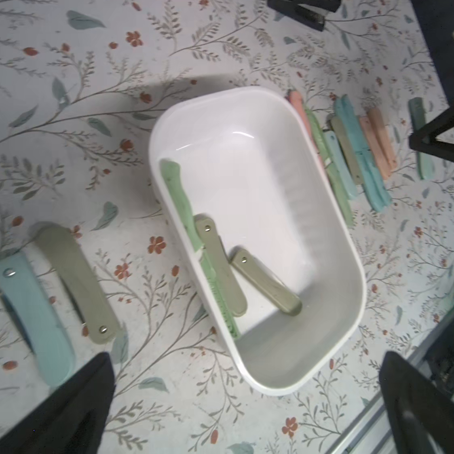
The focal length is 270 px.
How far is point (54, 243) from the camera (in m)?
0.216
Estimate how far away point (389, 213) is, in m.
0.428
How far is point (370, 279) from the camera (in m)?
0.383
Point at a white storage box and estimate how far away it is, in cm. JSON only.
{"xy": [236, 139], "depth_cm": 32.0}
